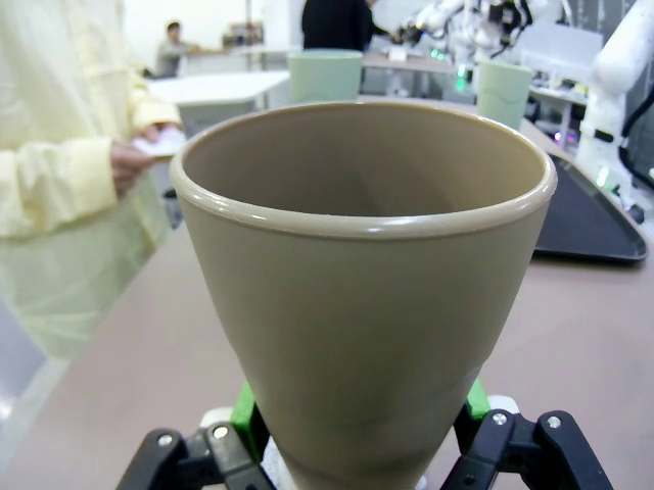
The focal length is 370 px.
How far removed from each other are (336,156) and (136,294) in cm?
25.0

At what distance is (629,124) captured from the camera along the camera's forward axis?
25.77 inches

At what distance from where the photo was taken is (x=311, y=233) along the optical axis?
0.049 meters

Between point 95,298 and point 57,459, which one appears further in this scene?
point 95,298

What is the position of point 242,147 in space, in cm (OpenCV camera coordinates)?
(-2.3, -2.8, 9.7)

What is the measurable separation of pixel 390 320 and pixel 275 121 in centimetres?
7.0

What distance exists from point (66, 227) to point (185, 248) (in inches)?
9.35

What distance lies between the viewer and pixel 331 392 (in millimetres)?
71

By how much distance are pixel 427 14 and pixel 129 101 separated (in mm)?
2050

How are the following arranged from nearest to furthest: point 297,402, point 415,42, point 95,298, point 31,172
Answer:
point 297,402 → point 31,172 → point 95,298 → point 415,42

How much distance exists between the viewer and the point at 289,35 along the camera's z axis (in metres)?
3.334

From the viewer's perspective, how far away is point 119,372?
0.724ft

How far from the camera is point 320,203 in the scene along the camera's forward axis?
11.8 centimetres

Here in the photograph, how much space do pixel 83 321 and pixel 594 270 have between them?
0.694 metres

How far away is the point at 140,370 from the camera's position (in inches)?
8.79

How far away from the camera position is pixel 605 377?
0.688 feet

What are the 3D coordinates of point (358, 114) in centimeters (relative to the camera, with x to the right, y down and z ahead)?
(1.0, -4.1, 10.8)

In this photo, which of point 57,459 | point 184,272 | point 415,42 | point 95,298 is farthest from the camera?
point 415,42

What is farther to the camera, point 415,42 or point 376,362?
point 415,42

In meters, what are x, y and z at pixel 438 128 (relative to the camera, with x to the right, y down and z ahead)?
(0.033, -0.036, 0.102)

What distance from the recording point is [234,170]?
0.097 metres

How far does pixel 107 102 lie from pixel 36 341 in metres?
0.425

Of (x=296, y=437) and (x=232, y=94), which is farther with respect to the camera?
(x=232, y=94)
